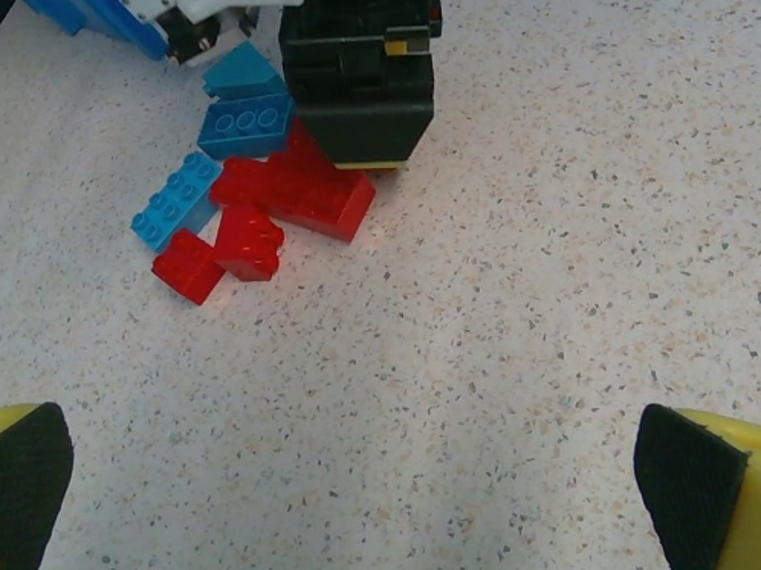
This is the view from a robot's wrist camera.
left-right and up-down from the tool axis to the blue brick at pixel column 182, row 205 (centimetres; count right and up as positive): -10, -8
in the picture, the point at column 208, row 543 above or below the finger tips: below
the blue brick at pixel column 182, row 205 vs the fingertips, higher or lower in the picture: higher
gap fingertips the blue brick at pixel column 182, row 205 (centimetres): 28
